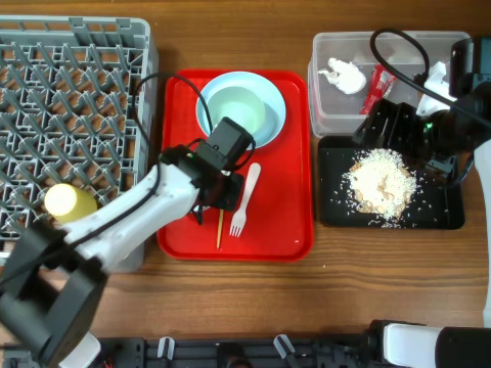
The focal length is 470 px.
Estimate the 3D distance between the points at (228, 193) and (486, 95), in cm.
40.4
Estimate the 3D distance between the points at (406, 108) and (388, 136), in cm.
4.6
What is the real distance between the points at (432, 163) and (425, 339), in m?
0.23
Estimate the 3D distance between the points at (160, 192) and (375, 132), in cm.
30.6
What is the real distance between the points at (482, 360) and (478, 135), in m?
0.21
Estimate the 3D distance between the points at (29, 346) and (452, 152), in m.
0.52
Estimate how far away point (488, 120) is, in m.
0.45
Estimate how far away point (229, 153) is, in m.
0.66
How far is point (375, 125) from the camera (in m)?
0.63
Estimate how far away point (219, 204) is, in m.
0.77
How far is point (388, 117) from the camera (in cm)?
63.3
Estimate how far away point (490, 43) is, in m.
0.51
